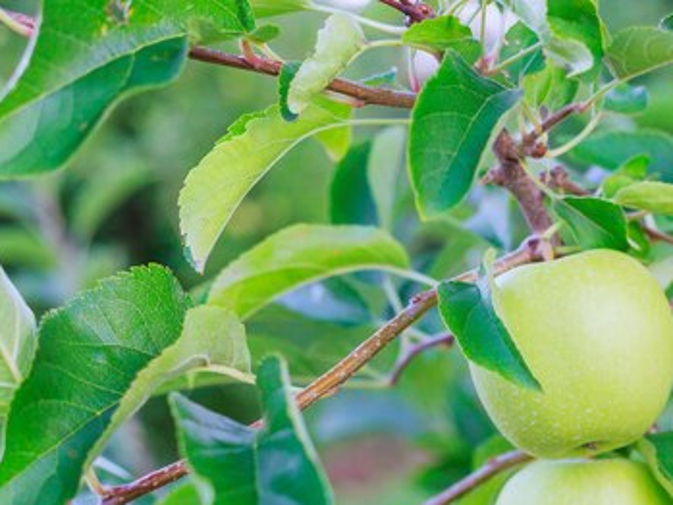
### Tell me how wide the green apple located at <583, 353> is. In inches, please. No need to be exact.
3

